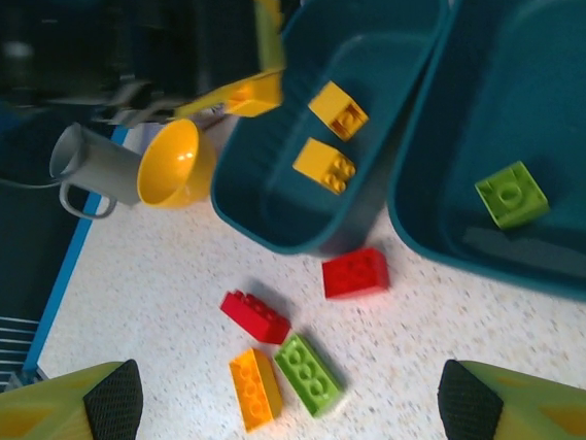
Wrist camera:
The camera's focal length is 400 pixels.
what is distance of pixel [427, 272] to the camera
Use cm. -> 30.5 centimetres
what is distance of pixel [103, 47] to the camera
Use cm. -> 17.4 centimetres
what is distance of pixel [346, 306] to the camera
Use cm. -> 33.6 centimetres
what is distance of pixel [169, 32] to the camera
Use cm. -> 18.1 centimetres
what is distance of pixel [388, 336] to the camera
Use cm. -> 30.7 centimetres
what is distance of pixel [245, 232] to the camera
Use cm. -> 34.0 centimetres
